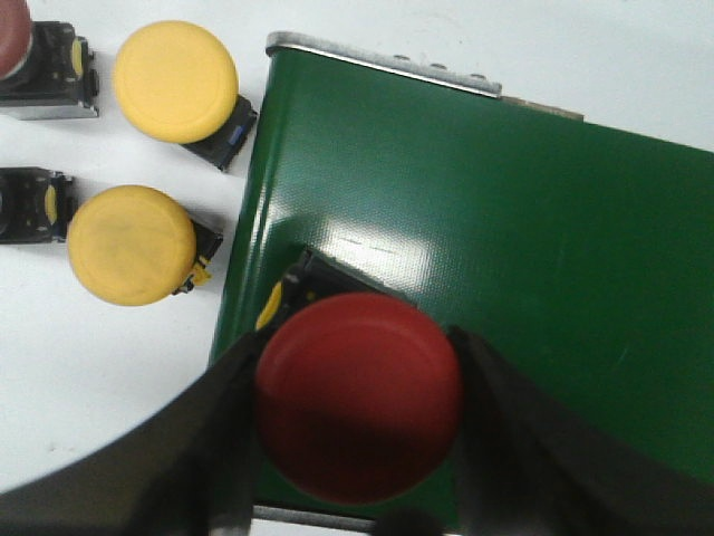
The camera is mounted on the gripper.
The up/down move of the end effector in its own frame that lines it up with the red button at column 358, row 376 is 16 mm up.
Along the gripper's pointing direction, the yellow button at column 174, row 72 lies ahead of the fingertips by 84 mm.
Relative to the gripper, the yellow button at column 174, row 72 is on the left.
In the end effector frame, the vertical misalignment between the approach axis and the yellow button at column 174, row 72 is 62 mm up.
